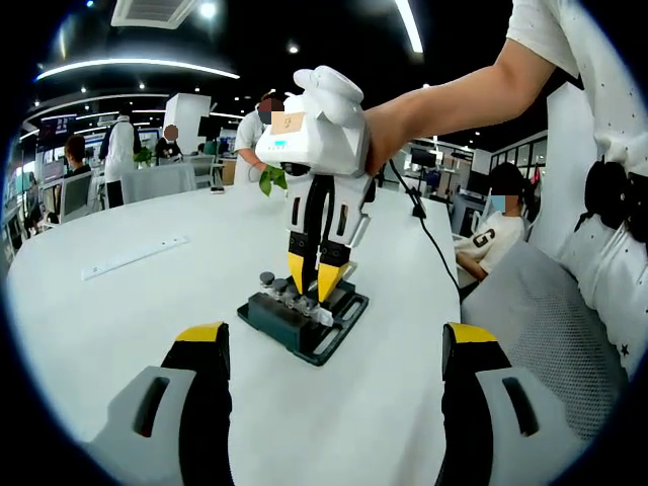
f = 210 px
the surface at (481,169) further than 1000cm from cam
True or false?

False.

What distance is the surface at (412,217) from the camera at (cm)? Answer in a sentence.

Along the camera's viewing axis, the surface at (412,217) is 96.4cm out.

The surface at (466,168) vs the surface at (265,395): is the first one farther from the camera? True or false?

True.

Report the depth value at the surface at (302,275). Answer in cm. Answer in a sentence.

The surface at (302,275) is at a depth of 21.6cm.

Between the surface at (224,192) and the surface at (469,226), which is nearer the lens? Answer in a sentence.

Between the surface at (469,226) and the surface at (224,192), the lens is nearest to the surface at (224,192).

